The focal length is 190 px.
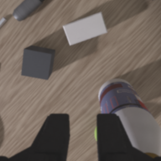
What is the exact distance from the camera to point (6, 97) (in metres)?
0.313

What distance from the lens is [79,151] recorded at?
1.123ft

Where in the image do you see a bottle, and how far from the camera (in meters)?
(132, 115), 0.187 meters

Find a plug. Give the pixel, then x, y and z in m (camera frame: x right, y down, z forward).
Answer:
(31, 3), at (-0.064, -0.100, 0.250)

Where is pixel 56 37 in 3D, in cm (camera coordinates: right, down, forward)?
(-3.6, -6.2, 28.2)

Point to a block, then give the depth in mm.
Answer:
(85, 28), 247 mm

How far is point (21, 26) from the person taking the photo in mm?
278

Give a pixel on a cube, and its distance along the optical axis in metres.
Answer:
(37,62), 0.256 metres

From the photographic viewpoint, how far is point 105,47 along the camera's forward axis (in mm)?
285

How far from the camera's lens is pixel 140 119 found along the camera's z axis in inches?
7.24

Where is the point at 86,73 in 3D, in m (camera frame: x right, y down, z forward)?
(0.010, -0.011, 0.298)

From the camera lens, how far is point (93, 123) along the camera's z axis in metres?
0.325

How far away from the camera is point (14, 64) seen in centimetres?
29.6

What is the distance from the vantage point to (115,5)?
0.266 m
